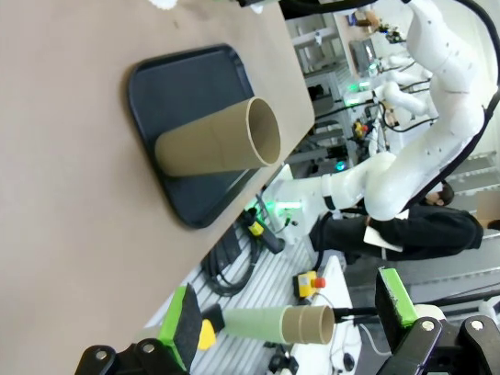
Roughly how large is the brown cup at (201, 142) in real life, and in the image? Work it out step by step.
Physical size ~ 16.8 cm
Endpoints: (154, 151), (279, 128)
Apparent size = sqrt((279 - 154)**2 + (151 - 128)**2) = 127 px
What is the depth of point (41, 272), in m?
0.259
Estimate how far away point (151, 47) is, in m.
0.436
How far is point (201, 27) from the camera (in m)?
0.553
